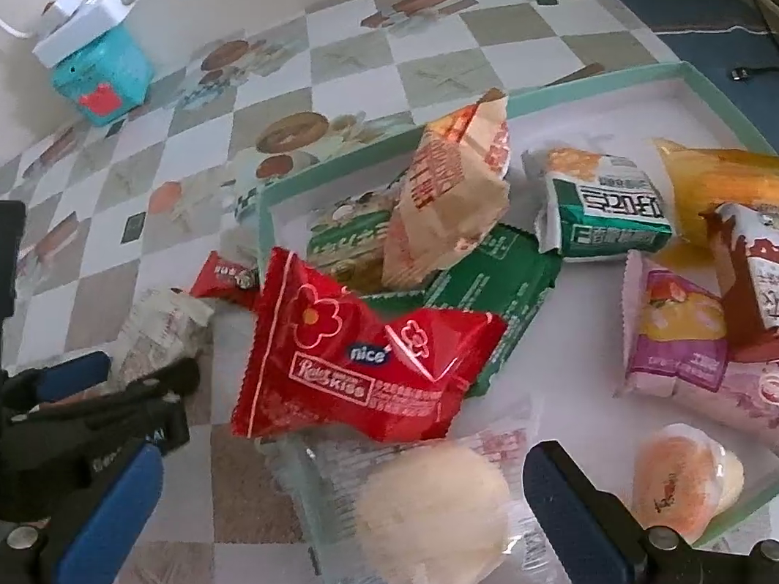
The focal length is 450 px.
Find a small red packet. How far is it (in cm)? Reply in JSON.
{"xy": [326, 362], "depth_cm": 14.2}
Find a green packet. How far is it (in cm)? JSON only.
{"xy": [505, 279], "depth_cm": 17.8}
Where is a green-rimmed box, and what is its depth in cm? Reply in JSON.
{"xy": [566, 362], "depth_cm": 18.1}
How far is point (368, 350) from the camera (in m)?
0.139
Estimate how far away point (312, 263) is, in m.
0.212
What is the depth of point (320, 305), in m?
0.142
